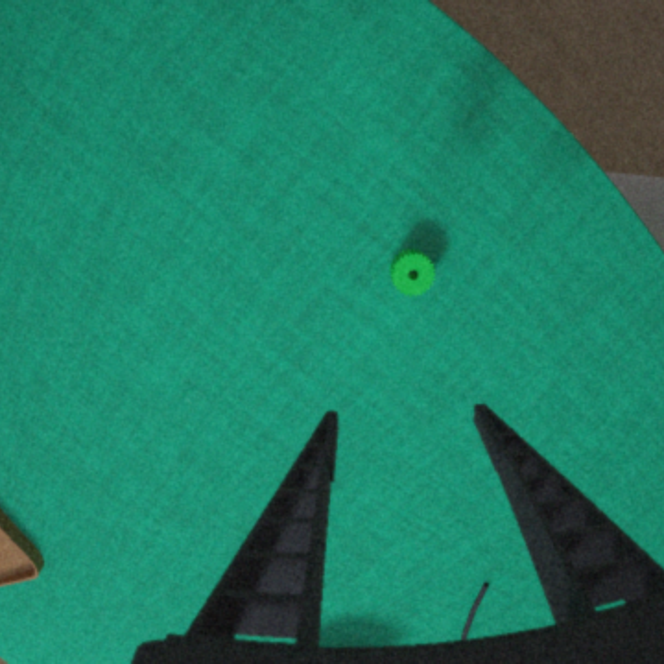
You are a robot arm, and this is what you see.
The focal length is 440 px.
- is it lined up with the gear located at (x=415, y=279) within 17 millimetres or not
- Nope.
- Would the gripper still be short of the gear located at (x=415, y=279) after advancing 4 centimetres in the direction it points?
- Yep.
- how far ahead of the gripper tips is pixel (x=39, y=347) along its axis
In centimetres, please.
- 8 centimetres.
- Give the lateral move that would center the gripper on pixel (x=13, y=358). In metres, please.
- 0.26 metres left.
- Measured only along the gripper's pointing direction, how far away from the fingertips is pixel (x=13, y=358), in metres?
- 0.08 metres.
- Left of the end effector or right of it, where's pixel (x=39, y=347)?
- Left.
